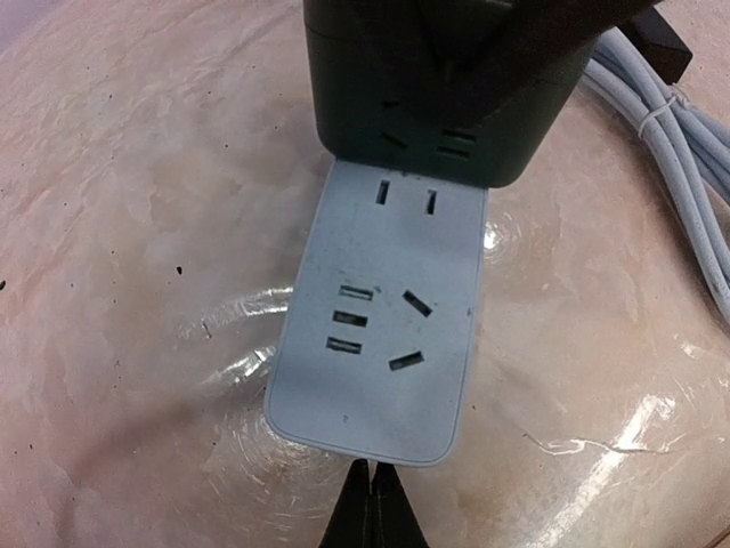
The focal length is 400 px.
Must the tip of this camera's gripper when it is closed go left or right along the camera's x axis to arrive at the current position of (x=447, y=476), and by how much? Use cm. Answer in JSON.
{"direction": "right", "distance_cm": 2.1}

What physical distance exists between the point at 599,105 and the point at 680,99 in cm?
4.2

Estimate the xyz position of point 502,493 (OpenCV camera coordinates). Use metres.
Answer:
(0.038, 0.062, 0.098)

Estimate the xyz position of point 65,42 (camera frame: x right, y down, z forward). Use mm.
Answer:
(-235, -181, 216)

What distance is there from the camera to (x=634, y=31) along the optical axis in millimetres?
145

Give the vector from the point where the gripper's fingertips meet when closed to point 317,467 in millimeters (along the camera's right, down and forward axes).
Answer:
(-15, 3, 10)

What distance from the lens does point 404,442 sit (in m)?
0.081

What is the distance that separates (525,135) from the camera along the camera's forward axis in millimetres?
81

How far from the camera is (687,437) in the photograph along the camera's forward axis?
0.317ft

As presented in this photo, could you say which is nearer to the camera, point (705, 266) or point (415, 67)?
point (415, 67)

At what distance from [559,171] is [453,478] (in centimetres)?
11.4

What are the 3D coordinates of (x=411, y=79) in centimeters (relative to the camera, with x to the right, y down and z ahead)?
(0.8, -3.6, 6.8)

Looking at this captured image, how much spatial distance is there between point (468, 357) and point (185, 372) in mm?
86

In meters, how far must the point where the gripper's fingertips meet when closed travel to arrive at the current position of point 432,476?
0.019

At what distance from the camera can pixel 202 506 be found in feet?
0.328

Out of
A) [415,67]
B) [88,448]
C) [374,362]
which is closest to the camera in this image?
[415,67]

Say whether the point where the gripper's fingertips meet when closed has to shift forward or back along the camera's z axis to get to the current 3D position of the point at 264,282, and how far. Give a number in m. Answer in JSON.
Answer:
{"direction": "forward", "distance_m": 0.033}

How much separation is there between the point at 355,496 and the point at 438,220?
0.219ft

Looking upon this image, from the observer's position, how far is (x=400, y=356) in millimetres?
87

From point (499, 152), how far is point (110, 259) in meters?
0.140

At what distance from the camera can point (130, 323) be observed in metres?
0.124

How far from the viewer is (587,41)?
0.047 meters

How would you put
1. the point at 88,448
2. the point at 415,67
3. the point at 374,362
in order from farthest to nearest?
the point at 88,448
the point at 374,362
the point at 415,67

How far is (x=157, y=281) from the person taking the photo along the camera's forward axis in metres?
0.129

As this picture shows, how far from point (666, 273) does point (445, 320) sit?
9.8cm

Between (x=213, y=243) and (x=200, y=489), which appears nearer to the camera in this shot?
(x=200, y=489)

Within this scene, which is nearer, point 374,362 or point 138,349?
point 374,362
